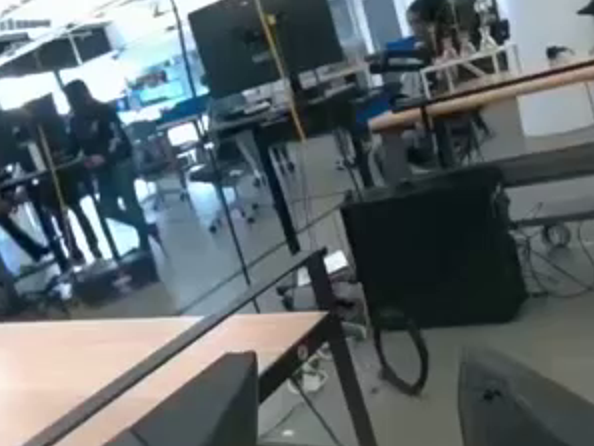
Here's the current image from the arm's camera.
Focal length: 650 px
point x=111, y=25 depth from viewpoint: 4.85 metres
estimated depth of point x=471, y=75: 2.80 metres
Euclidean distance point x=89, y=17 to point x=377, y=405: 3.84 metres
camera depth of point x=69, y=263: 4.55 metres
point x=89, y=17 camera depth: 4.81 metres
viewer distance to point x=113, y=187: 4.47 metres
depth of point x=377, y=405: 2.12 metres
